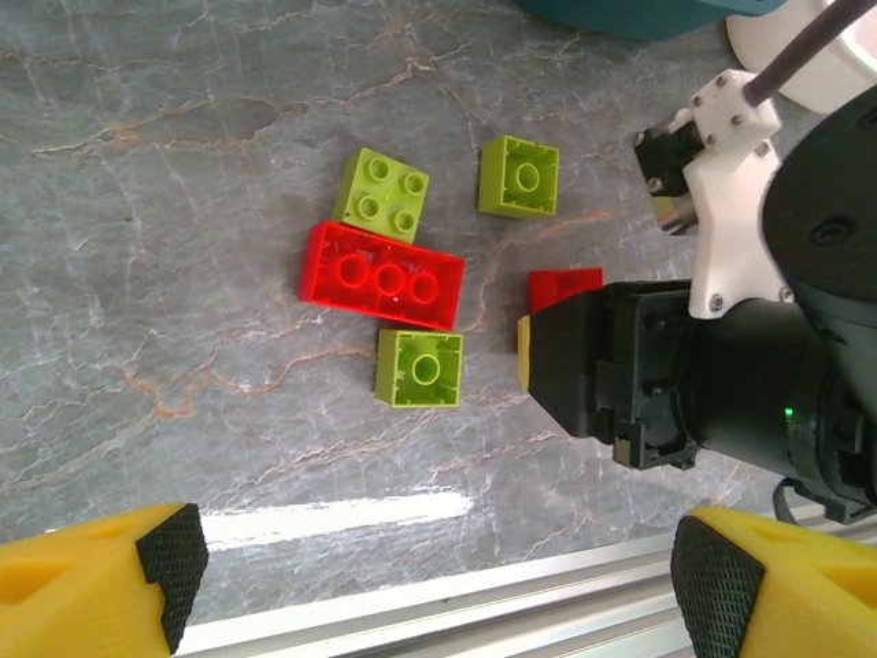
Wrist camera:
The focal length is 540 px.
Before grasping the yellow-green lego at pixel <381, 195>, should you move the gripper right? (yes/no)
No.
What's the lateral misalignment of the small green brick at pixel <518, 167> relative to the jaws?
Estimate: 4 cm right.
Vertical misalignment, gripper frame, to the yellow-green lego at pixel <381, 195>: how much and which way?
Offset is 3 cm up.
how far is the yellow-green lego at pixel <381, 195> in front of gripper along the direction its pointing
15 cm or so.
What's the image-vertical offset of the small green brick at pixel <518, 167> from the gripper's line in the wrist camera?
Jog 3 cm up.
